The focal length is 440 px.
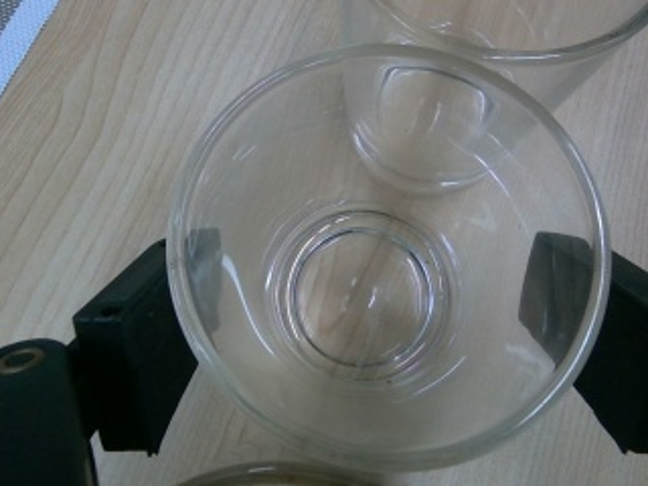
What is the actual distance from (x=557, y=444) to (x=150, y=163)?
17.5 cm

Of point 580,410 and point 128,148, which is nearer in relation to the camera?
point 580,410

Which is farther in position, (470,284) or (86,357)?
(470,284)

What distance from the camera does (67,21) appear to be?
18.5cm

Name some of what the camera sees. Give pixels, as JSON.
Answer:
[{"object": "clear empty glass", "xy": [385, 252]}]

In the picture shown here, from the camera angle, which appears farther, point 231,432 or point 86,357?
point 231,432

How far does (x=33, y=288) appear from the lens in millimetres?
159

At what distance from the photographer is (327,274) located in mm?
156

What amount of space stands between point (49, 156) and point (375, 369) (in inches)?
5.80

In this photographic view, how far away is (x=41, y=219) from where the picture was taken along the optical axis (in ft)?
0.541

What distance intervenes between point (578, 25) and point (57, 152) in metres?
0.215

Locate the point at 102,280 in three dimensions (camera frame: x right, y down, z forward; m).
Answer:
(-0.080, 0.014, 0.159)

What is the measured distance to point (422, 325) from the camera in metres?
0.149

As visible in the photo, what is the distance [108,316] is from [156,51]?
15.0 centimetres

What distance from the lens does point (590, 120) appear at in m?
0.167

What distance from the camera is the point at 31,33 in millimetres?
184

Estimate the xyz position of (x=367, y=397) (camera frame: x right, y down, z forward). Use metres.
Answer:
(0.014, 0.048, 0.135)

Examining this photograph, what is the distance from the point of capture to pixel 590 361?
0.082 m
